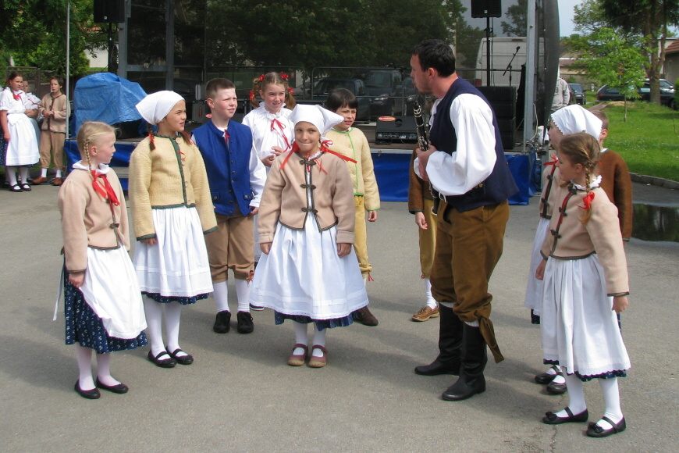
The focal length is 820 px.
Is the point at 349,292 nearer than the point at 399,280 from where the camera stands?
Yes

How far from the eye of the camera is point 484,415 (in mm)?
4375

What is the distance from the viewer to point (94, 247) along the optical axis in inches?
178

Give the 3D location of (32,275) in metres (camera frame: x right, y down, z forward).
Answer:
(-2.87, 0.46, 7.64)

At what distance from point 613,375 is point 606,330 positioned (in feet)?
0.73

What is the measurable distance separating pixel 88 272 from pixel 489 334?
2.23 m

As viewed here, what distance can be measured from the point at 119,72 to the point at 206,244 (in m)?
8.99

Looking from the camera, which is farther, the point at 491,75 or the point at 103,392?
the point at 491,75

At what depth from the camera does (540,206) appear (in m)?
5.11

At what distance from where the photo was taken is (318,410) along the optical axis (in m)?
4.45

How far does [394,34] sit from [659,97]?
35.1 meters

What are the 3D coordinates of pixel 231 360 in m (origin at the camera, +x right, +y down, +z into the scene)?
(-0.71, 0.87, 5.33)

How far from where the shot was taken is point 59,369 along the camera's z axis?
5.13 metres

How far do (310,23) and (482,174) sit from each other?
459 inches

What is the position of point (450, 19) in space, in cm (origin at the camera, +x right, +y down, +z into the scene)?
(190, -355, 1398)

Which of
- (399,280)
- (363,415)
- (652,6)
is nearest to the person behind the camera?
(363,415)

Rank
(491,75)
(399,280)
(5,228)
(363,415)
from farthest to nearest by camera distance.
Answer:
(491,75) → (5,228) → (399,280) → (363,415)

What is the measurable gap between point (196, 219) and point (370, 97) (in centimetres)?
1013

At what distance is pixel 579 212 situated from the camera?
13.7ft

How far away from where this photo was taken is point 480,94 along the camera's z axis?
444 cm

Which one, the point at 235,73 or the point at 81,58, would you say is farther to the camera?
the point at 81,58

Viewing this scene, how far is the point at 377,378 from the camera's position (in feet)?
16.4

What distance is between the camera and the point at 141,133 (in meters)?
14.0
